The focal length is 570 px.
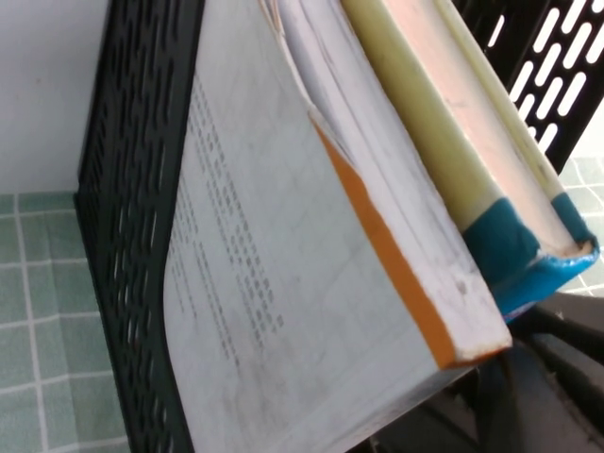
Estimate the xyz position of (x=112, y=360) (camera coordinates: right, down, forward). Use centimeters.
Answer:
(-12.1, 8.1, 36.7)

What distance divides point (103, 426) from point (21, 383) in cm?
5.5

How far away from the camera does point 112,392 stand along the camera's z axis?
0.361 meters

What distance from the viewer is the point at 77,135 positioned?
1.254ft

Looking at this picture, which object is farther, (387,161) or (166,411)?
(166,411)

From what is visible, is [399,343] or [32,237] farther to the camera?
[32,237]

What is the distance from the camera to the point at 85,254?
0.412m

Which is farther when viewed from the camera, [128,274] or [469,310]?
[128,274]

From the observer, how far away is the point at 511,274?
4.31 inches

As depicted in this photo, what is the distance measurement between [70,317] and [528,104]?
32.9 cm

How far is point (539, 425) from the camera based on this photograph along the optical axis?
3.13 inches

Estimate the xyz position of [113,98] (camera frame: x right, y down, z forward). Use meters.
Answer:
(-0.102, -0.073, 0.311)

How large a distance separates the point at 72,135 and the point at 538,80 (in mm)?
302

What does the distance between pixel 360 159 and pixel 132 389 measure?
263 mm

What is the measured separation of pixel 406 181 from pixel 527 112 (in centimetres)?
29.3

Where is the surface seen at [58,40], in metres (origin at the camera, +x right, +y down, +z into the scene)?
(-0.134, -0.106, 0.317)

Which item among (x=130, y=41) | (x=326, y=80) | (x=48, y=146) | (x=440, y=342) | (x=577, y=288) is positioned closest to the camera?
(x=440, y=342)

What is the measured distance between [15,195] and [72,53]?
13.5 cm

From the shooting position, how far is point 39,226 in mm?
410

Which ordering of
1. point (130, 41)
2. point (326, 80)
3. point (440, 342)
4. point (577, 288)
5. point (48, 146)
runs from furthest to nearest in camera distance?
point (577, 288)
point (48, 146)
point (130, 41)
point (326, 80)
point (440, 342)

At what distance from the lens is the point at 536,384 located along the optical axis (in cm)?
9.1

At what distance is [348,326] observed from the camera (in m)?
0.128

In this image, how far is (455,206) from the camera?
11.7cm
